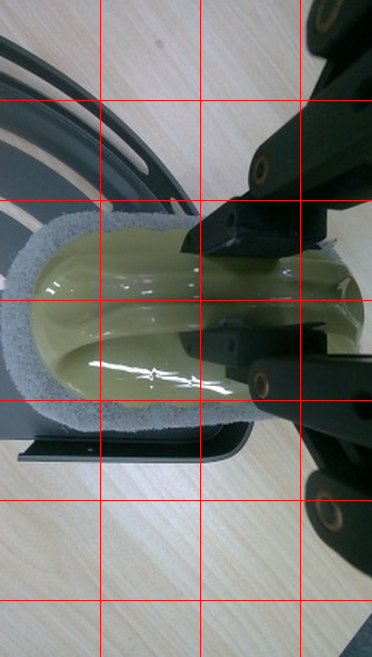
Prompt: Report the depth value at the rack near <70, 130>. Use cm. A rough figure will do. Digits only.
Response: 22

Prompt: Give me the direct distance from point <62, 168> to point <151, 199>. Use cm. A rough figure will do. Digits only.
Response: 6

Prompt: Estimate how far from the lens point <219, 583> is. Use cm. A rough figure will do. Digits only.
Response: 22

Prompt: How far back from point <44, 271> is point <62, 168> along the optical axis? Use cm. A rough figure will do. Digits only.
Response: 13

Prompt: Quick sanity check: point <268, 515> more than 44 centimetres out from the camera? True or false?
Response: False.

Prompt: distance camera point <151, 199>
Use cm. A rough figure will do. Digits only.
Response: 22

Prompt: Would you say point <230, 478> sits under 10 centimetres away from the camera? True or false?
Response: False.

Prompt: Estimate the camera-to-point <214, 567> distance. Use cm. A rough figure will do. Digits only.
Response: 22

